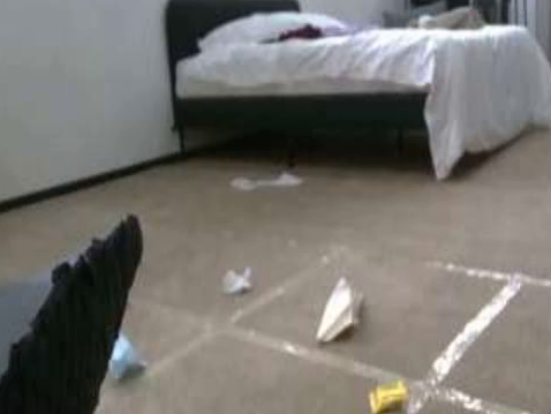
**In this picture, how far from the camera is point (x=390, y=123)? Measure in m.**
The camera is 2.919 metres from point (x=390, y=123).

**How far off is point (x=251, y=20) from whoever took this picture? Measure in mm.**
Estimated at 3933 millimetres.

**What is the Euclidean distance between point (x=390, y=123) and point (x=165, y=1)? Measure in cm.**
They're about 180.2 centimetres apart.

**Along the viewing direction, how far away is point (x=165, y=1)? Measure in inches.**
Around 153.6 inches.

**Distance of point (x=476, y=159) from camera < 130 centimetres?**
nope

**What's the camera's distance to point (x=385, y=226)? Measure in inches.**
Around 85.5 inches.

